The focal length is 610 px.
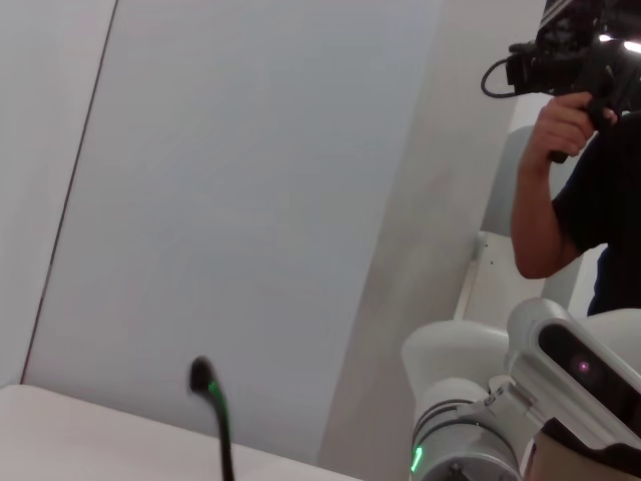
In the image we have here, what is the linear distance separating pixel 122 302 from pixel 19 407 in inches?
6.27

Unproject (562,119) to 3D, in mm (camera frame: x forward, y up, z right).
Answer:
(763, 153, 308)

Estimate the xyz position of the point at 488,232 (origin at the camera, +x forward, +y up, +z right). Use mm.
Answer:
(1655, 28, 471)

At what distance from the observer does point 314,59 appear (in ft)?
2.477

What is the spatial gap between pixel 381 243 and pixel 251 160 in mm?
907

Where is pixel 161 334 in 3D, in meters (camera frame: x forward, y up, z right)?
(0.759, -0.113, -0.189)

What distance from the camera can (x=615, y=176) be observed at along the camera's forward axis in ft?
2.973

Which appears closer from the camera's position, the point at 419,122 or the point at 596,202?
the point at 596,202

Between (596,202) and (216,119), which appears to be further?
(596,202)

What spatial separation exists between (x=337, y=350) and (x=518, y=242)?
376 millimetres

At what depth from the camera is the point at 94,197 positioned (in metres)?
0.747

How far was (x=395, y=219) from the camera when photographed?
162.4 centimetres

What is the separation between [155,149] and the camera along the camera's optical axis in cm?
74.9

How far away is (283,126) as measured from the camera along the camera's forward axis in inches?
29.77

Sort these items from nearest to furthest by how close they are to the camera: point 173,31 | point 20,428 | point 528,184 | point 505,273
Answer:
point 20,428 → point 173,31 → point 528,184 → point 505,273

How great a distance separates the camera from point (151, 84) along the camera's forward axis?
74.5 cm

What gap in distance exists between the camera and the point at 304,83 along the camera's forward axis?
755mm

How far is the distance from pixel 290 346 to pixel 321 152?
0.808 feet

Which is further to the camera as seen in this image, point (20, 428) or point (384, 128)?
point (384, 128)

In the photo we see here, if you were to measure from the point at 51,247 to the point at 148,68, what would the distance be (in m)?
0.246

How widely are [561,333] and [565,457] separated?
2.084ft

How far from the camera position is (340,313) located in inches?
30.41

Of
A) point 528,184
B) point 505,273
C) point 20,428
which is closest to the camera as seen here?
point 20,428
